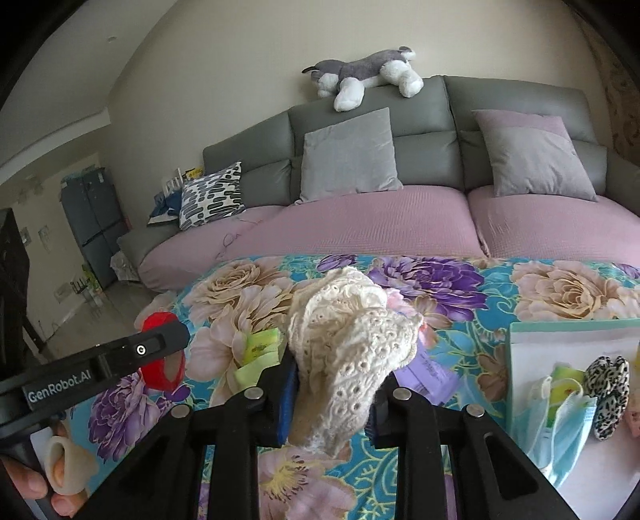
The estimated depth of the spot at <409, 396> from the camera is 7.6 cm.
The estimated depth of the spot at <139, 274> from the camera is 114.0 cm.
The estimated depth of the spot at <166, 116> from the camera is 150.6 cm.
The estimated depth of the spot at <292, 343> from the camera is 10.3 cm.
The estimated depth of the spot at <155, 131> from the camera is 164.1 cm.
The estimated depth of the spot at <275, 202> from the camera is 117.6 cm.
